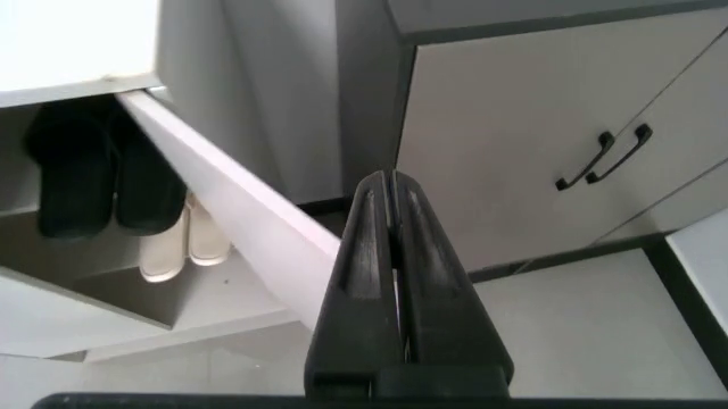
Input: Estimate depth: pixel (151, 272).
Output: Depth: 0.650 m.
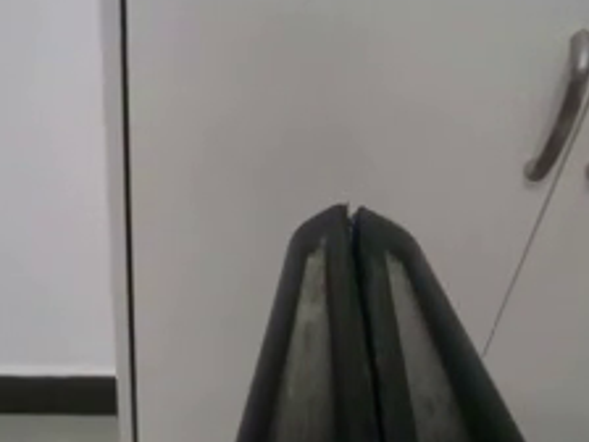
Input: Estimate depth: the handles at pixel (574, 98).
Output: Depth: 0.413 m.
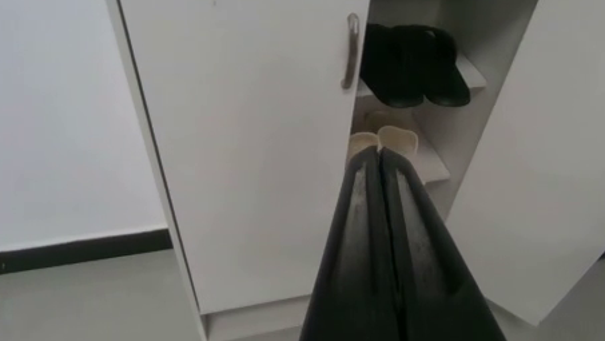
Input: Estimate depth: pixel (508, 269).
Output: Depth: 0.730 m.
